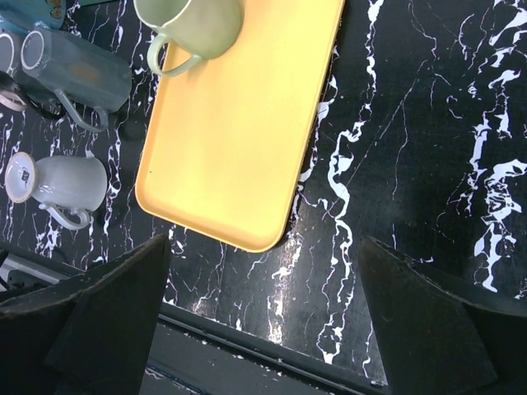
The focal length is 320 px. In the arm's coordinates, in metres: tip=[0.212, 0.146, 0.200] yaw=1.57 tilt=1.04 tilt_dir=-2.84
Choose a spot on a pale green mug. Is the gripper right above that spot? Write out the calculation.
Pale green mug: at (203, 26)
Where the gripper would land: (352, 237)
Gap right in the picture ~ -0.131 m
Gap up in the picture ~ 0.221 m
Picture right, in the arm's axes = (cos(yaw), sin(yaw)) = (cos(1.57), sin(1.57)) = (0.001, 1.000)
Picture up, in the arm's axes = (-sin(yaw), cos(yaw)) = (-1.000, 0.001)
Move = gap right * picture right + gap up * picture up = -0.131 * (0.001, 1.000) + 0.221 * (-1.000, 0.001) = (-0.221, -0.131) m
Target = tip + move = (0.212, 0.146) + (-0.221, -0.131) = (-0.009, 0.015) m
Distance to move = sqrt((-0.221)**2 + (-0.131)**2) = 0.257 m
Lined up (within 0.02 m)? 0.257 >= 0.02, so no
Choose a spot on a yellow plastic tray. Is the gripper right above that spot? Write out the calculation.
Yellow plastic tray: at (229, 129)
Where the gripper would land: (352, 237)
Gap right in the picture ~ -0.137 m
Gap up in the picture ~ 0.126 m
Picture right, in the arm's axes = (cos(yaw), sin(yaw)) = (cos(1.57), sin(1.57)) = (0.001, 1.000)
Picture up, in the arm's axes = (-sin(yaw), cos(yaw)) = (-1.000, 0.001)
Move = gap right * picture right + gap up * picture up = -0.137 * (0.001, 1.000) + 0.126 * (-1.000, 0.001) = (-0.126, -0.137) m
Target = tip + move = (0.212, 0.146) + (-0.126, -0.137) = (0.086, 0.009) m
Distance to move = sqrt((-0.126)**2 + (-0.137)**2) = 0.186 m
Lined up (within 0.02 m)? 0.186 >= 0.02, so no
